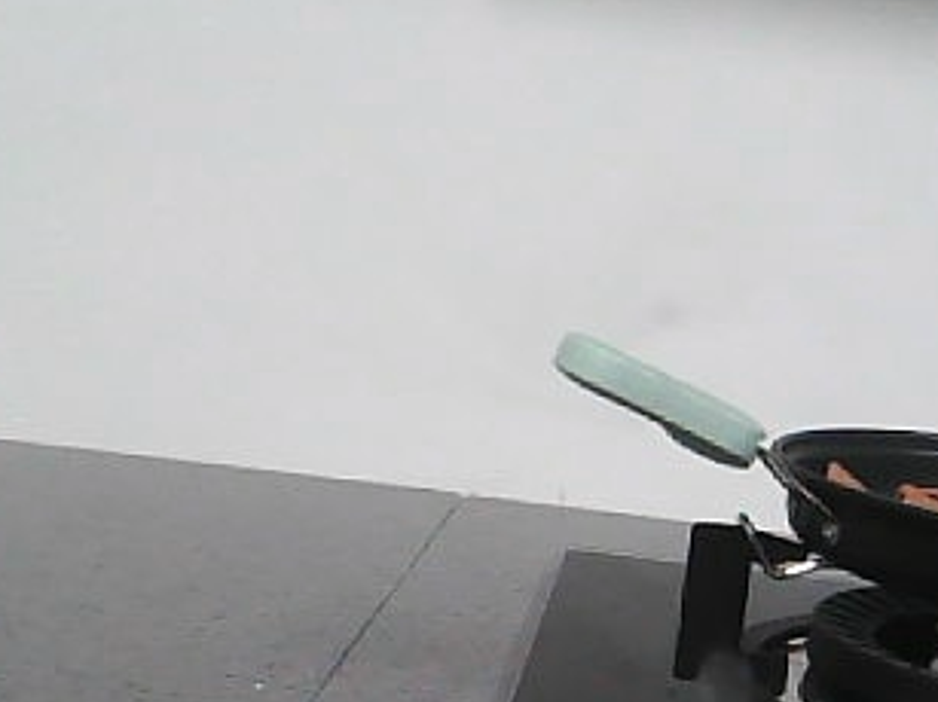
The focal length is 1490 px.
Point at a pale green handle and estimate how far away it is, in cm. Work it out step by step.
Location: (713, 428)
Endpoints: (558, 351), (757, 450)
Apparent span = sqrt((757 - 558)^2 + (450 - 351)^2) = 222 px
True span: about 6.3 cm
Depth = focal length * true span / apparent span = 1490 * 6.3 / 222 = 42.3 cm
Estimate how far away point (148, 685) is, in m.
0.470
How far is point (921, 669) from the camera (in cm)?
44.6
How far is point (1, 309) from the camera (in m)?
0.742
